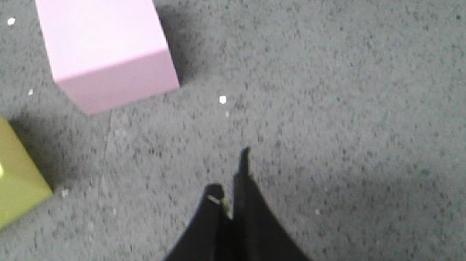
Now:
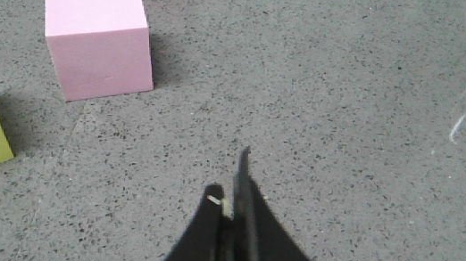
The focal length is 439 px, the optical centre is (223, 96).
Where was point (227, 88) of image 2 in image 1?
[261, 74]
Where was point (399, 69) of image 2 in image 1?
[458, 18]
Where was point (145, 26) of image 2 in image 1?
[163, 45]
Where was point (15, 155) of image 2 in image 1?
[54, 190]
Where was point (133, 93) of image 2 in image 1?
[159, 95]
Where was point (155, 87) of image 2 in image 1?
[182, 84]
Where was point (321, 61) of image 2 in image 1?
[366, 18]
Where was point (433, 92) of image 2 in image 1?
out of view
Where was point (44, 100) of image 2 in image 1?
[65, 117]
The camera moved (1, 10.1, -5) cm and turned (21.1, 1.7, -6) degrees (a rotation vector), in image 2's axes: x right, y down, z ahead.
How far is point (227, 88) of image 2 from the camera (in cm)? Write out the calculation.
Match in image 1: (261, 74)
Lens distortion: small
Corrected for the turn = (261, 74) rotated by (-21.1, -1.7, 6) degrees = (243, 244)
Disparity in y = 244 - 88 = 156 px
Pixels from centre = 244 - 96 = 148 px
Depth = (focal length * move down - pixels from centre * move ahead) / disparity = (439 * 10.1 - 148 * (-5)) / 156 = (4433.9 - (-740)) / 156 = 5173.9 / 156 = 33.2 cm
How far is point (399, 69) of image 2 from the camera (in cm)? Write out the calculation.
Match in image 1: (458, 18)
Lens distortion: small
Corrected for the turn = (458, 18) rotated by (-21.1, -1.7, 6) degrees = (443, 206)
Disparity in y = 206 - 69 = 137 px
Pixels from centre = 206 - 96 = 110 px
Depth = (focal length * move down - pixels from centre * move ahead) / disparity = (439 * 10.1 - 110 * (-5)) / 137 = (4433.9 - (-550)) / 137 = 4983.9 / 137 = 36.4 cm
